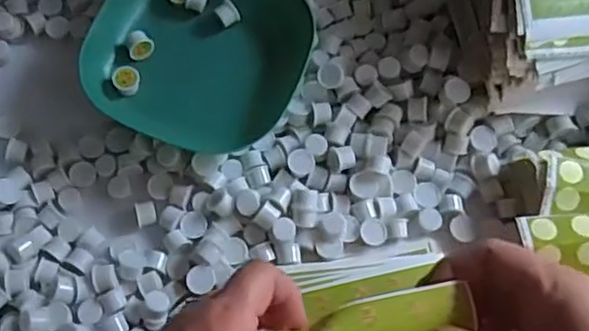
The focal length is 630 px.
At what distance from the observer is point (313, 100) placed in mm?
427

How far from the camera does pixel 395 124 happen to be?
0.426 m

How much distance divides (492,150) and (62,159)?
0.938 feet

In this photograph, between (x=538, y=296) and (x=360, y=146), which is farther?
(x=360, y=146)

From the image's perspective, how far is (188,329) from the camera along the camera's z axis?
0.274 metres

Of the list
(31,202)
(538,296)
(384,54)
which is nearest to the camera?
(538,296)

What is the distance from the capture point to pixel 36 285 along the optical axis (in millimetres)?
374

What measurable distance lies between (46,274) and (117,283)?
4.8cm

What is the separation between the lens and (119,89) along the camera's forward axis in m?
0.398

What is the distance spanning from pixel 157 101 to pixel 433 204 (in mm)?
191

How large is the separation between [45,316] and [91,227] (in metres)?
0.065

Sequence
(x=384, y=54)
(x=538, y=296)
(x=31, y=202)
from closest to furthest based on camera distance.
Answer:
(x=538, y=296) < (x=31, y=202) < (x=384, y=54)

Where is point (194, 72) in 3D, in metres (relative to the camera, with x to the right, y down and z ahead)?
(-0.070, -0.063, 0.419)

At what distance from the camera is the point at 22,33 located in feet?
1.407

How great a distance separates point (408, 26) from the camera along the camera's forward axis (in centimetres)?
45.7

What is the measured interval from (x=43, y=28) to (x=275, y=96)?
0.594 feet

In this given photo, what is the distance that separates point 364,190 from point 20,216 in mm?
222

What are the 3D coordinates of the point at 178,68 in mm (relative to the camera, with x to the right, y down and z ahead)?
(-81, -66, 418)

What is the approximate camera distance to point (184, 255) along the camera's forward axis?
15.41 inches

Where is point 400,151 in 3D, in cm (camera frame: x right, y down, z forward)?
(6.8, -0.9, 42.4)

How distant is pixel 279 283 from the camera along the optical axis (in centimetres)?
31.0

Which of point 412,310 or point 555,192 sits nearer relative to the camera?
point 412,310
